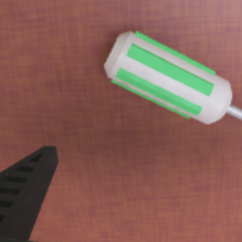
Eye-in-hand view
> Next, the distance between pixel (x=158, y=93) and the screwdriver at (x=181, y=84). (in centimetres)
0.9 cm.
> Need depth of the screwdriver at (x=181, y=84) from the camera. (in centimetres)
12.5 cm.
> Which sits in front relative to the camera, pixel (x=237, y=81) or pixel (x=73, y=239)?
Pixel (x=237, y=81).
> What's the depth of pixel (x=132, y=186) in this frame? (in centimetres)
17.3 cm.
